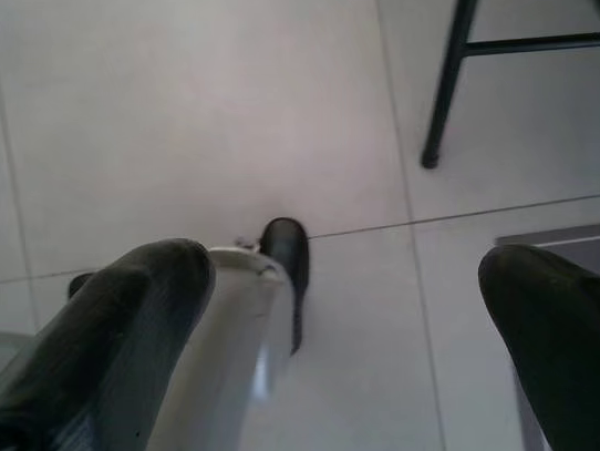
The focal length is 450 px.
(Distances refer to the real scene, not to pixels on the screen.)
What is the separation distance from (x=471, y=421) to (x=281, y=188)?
16.58 inches

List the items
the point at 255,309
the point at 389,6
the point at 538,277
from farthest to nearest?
the point at 389,6, the point at 255,309, the point at 538,277

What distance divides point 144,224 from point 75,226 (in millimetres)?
106

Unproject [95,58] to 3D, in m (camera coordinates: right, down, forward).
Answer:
(-0.294, -0.241, 0.641)

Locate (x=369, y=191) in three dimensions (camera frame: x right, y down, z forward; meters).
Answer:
(0.096, -0.048, 0.619)

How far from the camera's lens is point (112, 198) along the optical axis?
65.8cm

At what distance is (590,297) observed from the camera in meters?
0.07

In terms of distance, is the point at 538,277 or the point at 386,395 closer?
the point at 538,277

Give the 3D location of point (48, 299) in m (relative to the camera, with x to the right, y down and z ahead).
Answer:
(-0.378, 0.111, 0.682)

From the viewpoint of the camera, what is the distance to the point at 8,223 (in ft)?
2.23

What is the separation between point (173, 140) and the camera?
0.64 meters

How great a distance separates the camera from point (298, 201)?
0.63 metres

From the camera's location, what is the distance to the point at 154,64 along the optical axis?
0.63 metres

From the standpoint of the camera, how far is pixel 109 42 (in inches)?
25.09

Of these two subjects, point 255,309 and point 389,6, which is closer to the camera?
point 255,309

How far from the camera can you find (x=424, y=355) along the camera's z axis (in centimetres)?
63.0

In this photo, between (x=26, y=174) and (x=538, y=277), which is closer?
(x=538, y=277)

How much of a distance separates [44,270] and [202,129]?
1.051ft

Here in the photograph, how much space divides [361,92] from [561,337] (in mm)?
573

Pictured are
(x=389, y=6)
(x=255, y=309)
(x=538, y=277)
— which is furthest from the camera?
(x=389, y=6)

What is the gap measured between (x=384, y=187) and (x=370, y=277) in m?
0.13

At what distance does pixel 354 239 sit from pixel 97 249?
0.38 metres

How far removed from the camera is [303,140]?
2.036 ft
